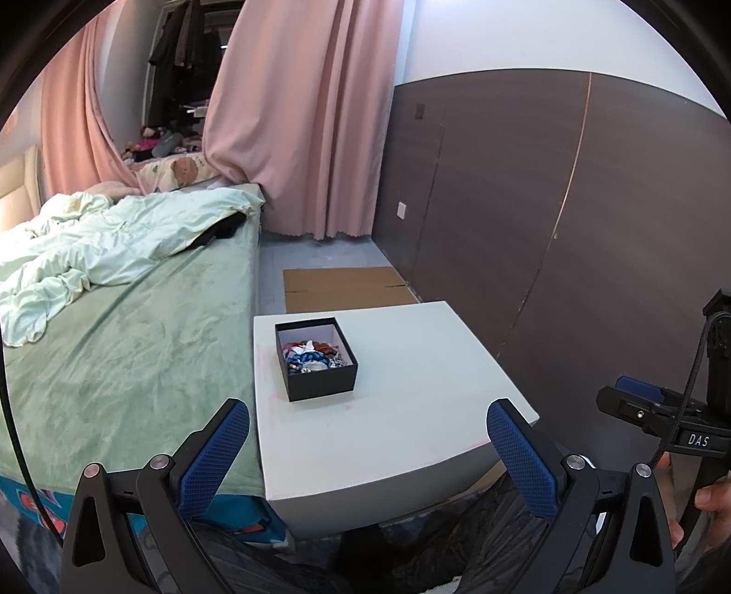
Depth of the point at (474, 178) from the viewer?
~39.6 inches
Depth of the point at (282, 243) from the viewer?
~74.5 inches
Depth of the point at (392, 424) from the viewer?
~14.7 inches
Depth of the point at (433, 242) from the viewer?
~52.4 inches
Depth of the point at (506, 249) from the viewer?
~34.7 inches
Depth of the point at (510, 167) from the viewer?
~32.0 inches
